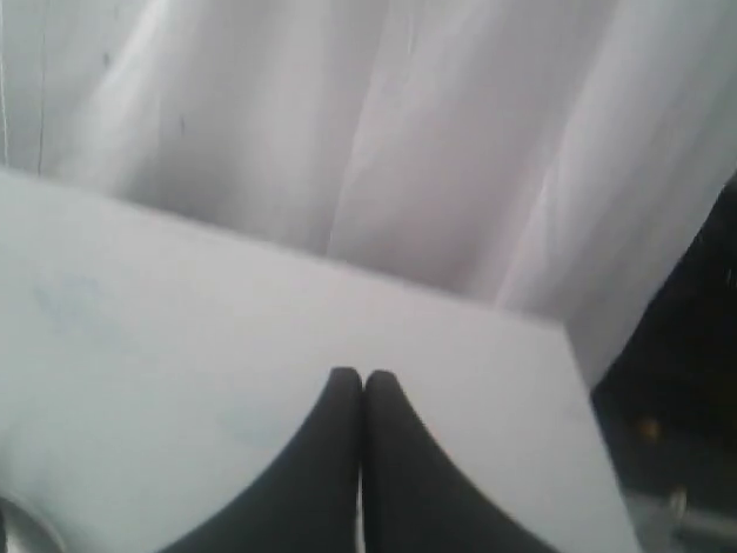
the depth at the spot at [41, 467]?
39.9 centimeters
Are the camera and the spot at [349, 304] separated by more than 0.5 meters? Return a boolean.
true
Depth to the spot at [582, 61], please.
64.0 centimeters
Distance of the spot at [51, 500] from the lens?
38.2 centimeters
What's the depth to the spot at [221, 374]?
51.1 centimeters
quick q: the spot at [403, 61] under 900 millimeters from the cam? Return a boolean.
true
